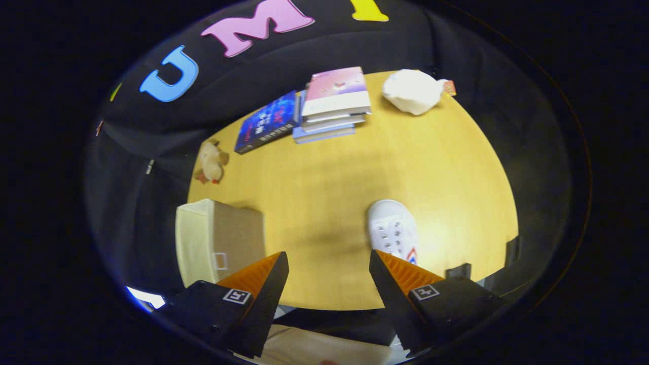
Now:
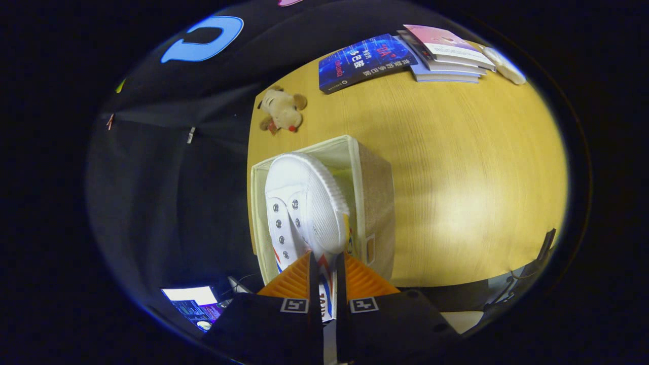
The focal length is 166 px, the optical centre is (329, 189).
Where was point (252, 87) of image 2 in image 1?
[200, 132]
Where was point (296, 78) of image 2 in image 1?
[228, 134]
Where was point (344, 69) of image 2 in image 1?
[250, 134]
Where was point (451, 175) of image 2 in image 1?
[305, 223]
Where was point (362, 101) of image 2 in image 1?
[258, 163]
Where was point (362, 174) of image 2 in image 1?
[213, 221]
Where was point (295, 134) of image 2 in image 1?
[217, 186]
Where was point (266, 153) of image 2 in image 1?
[199, 197]
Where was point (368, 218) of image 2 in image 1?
[217, 246]
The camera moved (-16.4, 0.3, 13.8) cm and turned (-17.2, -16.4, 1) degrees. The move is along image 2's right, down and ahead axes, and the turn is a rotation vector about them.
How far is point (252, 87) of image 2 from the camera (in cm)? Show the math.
In image 1: (200, 132)
Lens distortion: too large to triangulate
Depth ≈ 61.9 cm
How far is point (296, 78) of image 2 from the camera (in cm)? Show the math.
In image 1: (228, 134)
Lens distortion: too large to triangulate
Depth ≈ 48.1 cm
